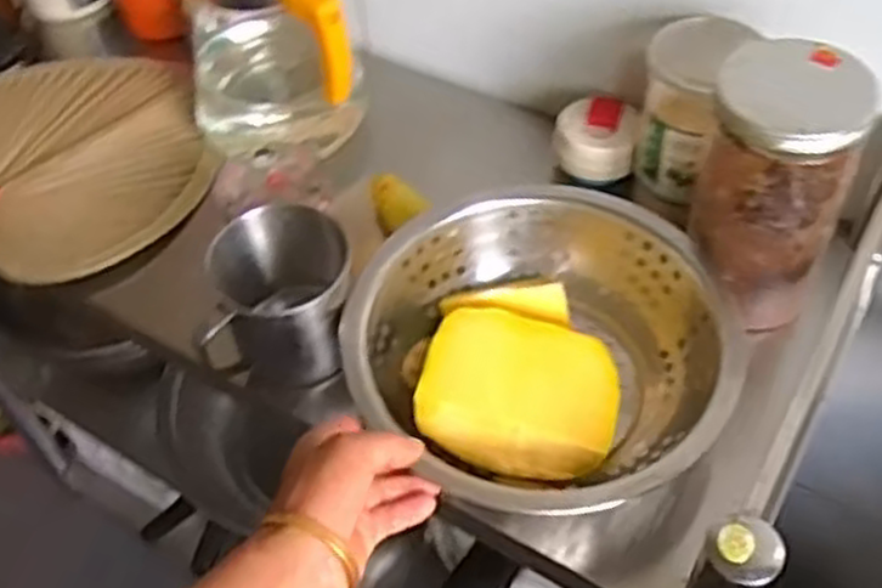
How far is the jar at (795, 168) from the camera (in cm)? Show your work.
Endpoints: (842, 48), (746, 331)
True span ≈ 20.8 cm
Apparent span = √((842 - 746)² + (331 - 48)²) = 299 px
Focal length ≈ 930 px
Depth = focal length · true span / apparent span = 930 · 20.8 / 299 = 64.7 cm
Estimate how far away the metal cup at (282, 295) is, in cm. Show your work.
Endpoints: (277, 203), (277, 385)
True span ≈ 13.6 cm
Apparent span = 385 - 203 = 182 px
Depth = focal length · true span / apparent span = 930 · 13.6 / 182 = 69.5 cm
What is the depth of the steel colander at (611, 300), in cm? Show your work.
Endpoints: (339, 349), (748, 349)
True span ≈ 29.6 cm
Apparent span = 748 - 339 = 409 px
Depth = focal length · true span / apparent span = 930 · 29.6 / 409 = 67.3 cm
